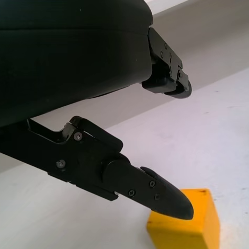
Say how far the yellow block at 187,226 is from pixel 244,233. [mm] 66 mm
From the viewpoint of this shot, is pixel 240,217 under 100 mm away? no
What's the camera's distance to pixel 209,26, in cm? 50.4 cm
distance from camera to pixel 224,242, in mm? 168 mm
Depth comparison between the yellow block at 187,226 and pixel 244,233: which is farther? pixel 244,233
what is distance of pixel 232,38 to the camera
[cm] 50.6 cm
